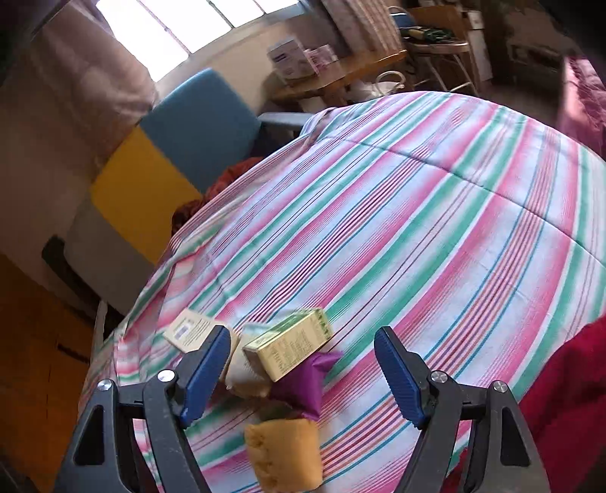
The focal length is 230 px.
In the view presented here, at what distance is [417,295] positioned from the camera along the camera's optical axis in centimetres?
19.1

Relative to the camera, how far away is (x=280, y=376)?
0.163 metres

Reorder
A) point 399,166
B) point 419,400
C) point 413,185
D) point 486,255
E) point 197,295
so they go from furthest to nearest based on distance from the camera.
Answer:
point 197,295 → point 399,166 → point 413,185 → point 486,255 → point 419,400

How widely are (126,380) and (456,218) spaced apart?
0.617 meters

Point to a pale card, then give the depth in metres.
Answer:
[189,328], 0.235 metres

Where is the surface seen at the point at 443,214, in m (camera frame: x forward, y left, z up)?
(0.217, -0.155, 0.056)

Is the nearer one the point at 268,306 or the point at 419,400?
the point at 419,400

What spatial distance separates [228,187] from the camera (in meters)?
0.461

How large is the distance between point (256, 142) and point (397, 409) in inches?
37.16

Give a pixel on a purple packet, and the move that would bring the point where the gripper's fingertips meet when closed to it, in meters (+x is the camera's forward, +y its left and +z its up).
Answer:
(306, 386), offset (0.039, -0.003, -0.060)

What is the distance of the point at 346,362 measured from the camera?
0.634 ft

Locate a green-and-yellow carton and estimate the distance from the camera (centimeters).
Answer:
(287, 341), 17.5 centimeters

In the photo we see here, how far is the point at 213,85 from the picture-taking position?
671mm

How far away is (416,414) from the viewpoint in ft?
0.198

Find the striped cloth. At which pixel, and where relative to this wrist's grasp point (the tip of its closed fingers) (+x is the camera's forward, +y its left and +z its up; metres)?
[416, 235], offset (0.093, -0.120, 0.068)

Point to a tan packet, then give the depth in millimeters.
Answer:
[284, 455], 136 millimeters

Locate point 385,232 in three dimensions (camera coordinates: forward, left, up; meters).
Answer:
(0.248, -0.094, 0.038)

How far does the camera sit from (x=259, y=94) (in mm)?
975

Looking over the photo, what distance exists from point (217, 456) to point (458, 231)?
0.362 metres

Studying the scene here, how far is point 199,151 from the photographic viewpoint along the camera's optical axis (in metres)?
0.766

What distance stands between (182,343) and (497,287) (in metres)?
0.314

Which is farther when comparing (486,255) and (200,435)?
(200,435)
